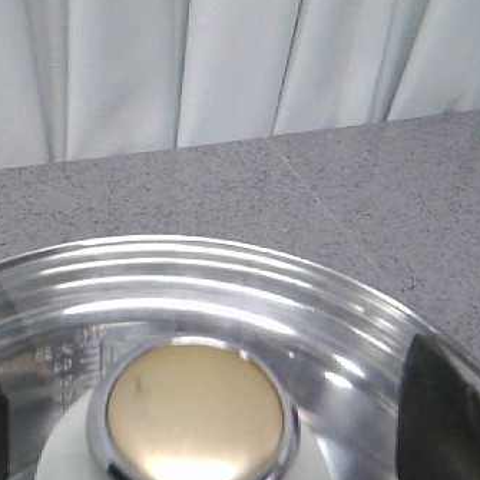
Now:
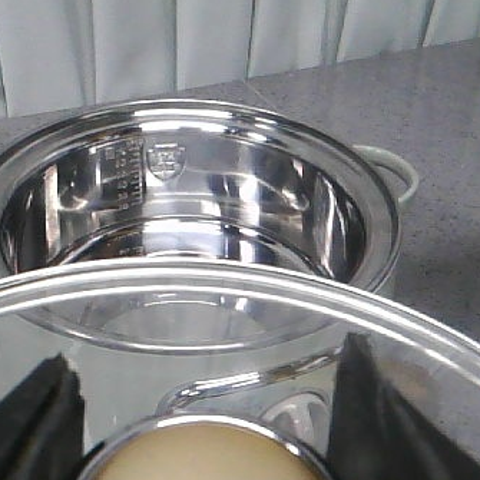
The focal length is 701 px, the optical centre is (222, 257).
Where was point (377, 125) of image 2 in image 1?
[444, 226]
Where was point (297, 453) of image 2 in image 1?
moved
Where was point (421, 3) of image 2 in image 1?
out of view
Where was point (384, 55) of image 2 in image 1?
[448, 115]
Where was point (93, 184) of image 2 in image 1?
hidden
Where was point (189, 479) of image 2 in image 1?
moved
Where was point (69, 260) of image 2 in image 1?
out of view
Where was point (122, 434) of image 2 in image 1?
moved
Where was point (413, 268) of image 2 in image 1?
out of view
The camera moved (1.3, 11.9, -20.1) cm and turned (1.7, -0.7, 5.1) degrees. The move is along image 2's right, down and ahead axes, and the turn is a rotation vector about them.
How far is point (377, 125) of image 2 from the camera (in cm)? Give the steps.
In image 1: (444, 226)
Lens distortion: small
Corrected for the turn = (444, 226) rotated by (-1.7, 0.7, -5.1) degrees = (450, 227)
Shift in y = 227 − 125 = 102 px
Pixels from centre = 227 − 257 = -30 px
Depth = (focal length × move down − pixels from centre × move ahead) / shift = (701 × 11.9 − (-30) × (-20.1)) / 102 = (8341.9 − 603) / 102 = 7738.9 / 102 = 75.9 cm
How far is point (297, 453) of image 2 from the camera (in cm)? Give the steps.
In image 1: it moved, so can't triangulate
Depth ≈ 10.4 cm
